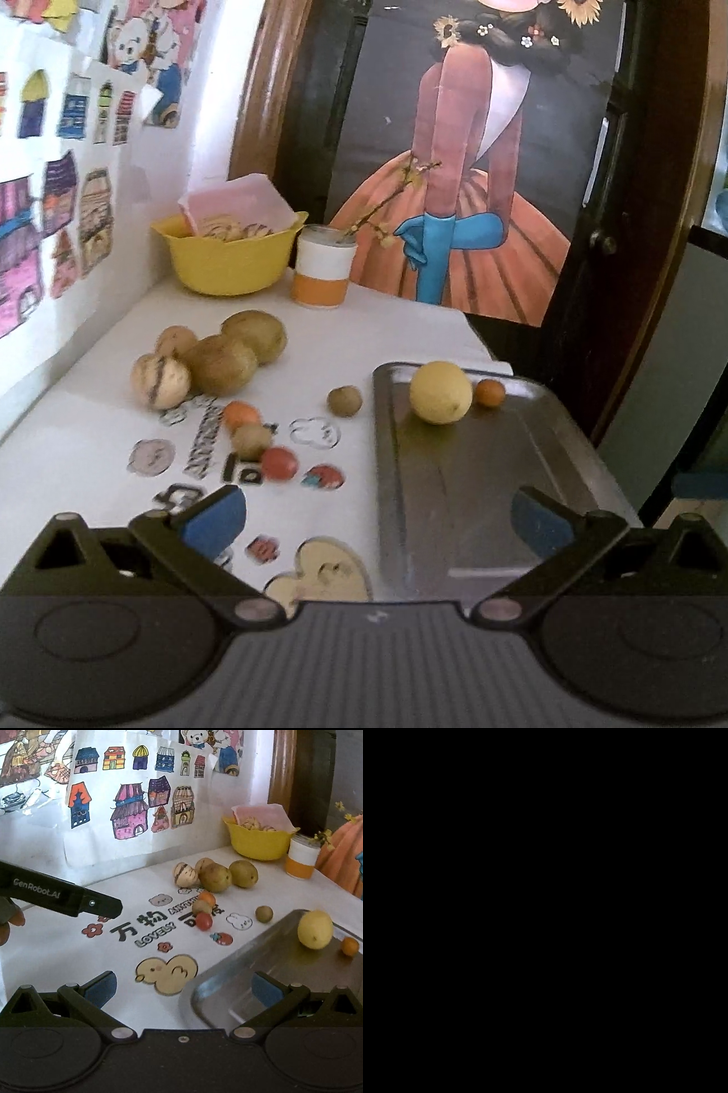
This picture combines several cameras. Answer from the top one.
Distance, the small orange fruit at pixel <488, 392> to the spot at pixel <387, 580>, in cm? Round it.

25 cm

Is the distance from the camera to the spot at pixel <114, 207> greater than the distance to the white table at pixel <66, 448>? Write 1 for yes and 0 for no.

1

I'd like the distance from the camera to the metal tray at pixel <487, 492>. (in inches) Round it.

12 in

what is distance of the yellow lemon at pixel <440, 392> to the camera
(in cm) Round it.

35 cm

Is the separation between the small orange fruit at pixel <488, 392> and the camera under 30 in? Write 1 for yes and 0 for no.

1

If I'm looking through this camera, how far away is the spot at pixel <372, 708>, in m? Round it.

0.04 m

